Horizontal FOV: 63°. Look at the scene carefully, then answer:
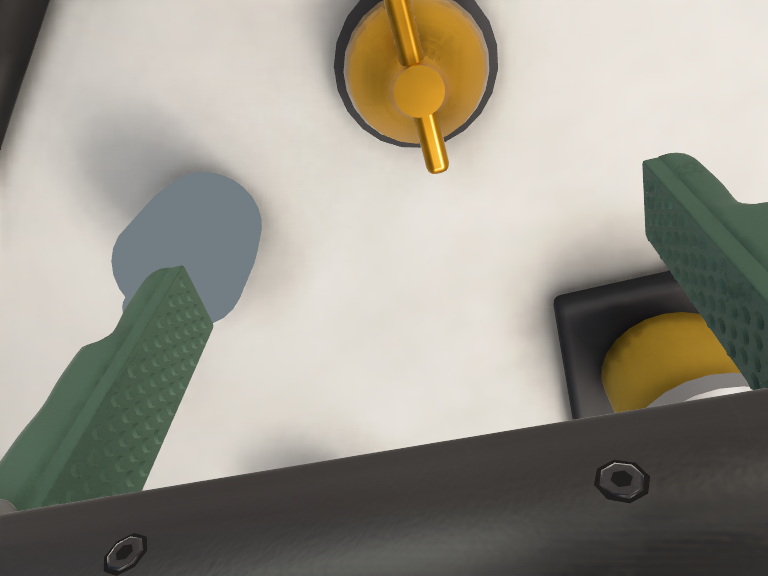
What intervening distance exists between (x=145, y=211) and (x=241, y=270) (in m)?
0.040

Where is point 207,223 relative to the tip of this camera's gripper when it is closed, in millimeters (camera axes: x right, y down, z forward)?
(-68, -13, 67)

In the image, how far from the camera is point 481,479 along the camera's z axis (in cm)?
6.1

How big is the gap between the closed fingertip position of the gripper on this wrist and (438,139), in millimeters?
68

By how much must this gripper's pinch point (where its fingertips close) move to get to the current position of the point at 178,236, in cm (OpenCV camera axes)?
(-7.7, -0.8, 6.1)

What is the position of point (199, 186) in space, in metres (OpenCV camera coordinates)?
(-0.071, -0.039, 0.240)

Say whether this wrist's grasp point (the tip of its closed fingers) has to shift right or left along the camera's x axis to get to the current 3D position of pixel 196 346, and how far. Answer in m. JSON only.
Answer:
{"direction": "left", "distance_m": 0.052}

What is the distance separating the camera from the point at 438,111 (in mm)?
205

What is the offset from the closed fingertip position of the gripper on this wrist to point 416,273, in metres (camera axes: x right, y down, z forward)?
(0.009, 0.003, 0.129)

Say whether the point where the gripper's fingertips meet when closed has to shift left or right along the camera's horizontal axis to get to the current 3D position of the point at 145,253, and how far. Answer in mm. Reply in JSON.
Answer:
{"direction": "left", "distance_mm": 87}

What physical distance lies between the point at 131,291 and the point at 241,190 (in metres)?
0.074

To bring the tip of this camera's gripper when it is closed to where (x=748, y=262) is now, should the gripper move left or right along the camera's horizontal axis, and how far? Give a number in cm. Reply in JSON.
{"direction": "right", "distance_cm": 5.2}

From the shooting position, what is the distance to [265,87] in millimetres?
241

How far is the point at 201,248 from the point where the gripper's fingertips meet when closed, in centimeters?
9.4

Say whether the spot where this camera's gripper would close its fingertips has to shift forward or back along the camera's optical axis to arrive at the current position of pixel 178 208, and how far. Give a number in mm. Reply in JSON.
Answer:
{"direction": "forward", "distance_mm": 68}

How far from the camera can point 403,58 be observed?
193mm

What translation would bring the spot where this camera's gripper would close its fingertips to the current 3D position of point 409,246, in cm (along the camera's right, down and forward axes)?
(0.5, -0.9, 12.2)

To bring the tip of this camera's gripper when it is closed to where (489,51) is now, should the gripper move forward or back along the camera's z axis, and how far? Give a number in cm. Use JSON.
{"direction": "forward", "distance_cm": 7.1}

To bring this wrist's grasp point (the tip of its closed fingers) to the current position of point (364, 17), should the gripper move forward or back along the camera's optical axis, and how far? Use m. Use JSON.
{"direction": "forward", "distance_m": 0.059}
